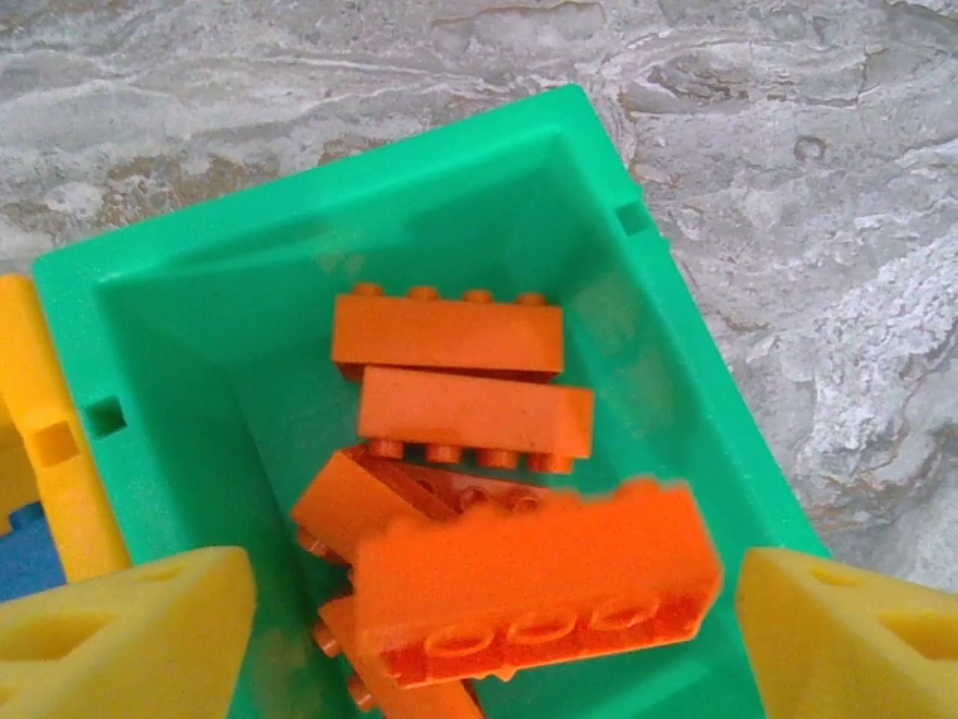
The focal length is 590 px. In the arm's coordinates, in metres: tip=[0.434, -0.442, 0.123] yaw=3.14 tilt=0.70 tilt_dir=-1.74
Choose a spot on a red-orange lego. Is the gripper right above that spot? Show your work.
Red-orange lego: pixel (497, 592)
Spot straight below the gripper: (494, 581)
Gap right in the picture ≈ 0.000 m
Gap up in the picture ≈ -0.001 m
Picture right, in the arm's axes = (cos(yaw), sin(yaw)) = (cos(3.14), sin(3.14)) = (-1.000, 0.002)
Picture up, in the arm's axes = (-sin(yaw), cos(yaw)) = (-0.002, -1.000)
Move = gap right · picture right + gap up · picture up = 0.000 · (-1.000, 0.002) + (-0.001) · (-0.002, -1.000) = (0.000, 0.001) m
Target = tip + move = (0.434, -0.442) + (0.000, 0.001) = (0.434, -0.441) m
Length of the move = √(0.000² + 0.001²) = 0.001 m
Lined up (within 0.02 m)? 0.001 < 0.02, so yes
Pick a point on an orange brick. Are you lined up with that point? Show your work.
Orange brick: pixel (476, 336)
Spot straight below the gripper: (494, 581)
Gap right in the picture ≈ 0.003 m
Gap up in the picture ≈ 0.058 m
Picture right, in the arm's axes = (cos(yaw), sin(yaw)) = (cos(3.14), sin(3.14)) = (-1.000, 0.002)
Picture up, in the arm's axes = (-sin(yaw), cos(yaw)) = (-0.002, -1.000)
Move = gap right · picture right + gap up · picture up = 0.003 · (-1.000, 0.002) + 0.058 · (-0.002, -1.000) = (-0.003, -0.058) m
Target = tip + move = (0.434, -0.442) + (-0.003, -0.058) = (0.431, -0.500) m
Length of the move = √((-0.003)² + (-0.058)²) = 0.058 m
Lined up (within 0.02 m)? 0.058 ≥ 0.02, so no
